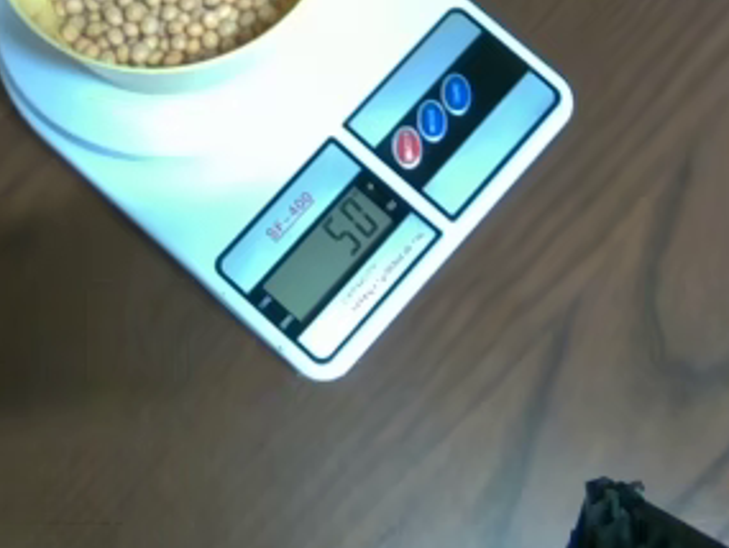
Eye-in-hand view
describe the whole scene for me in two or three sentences a white digital kitchen scale sits at an angle on a brown wood-grain surface, with a bowl of small round beige beans or seeds on it at the top left. its display is lit up with a number, and there are two blue buttons and one red button beside it. a dark object pokes into the bottom right corner, and the rest of the surface looks empty.
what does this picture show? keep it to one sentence a bowl of small beige beans or seeds being weighed on a white digital scale on a wood-grain surface.
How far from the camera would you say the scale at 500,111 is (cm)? 33.2 cm
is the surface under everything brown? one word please yes
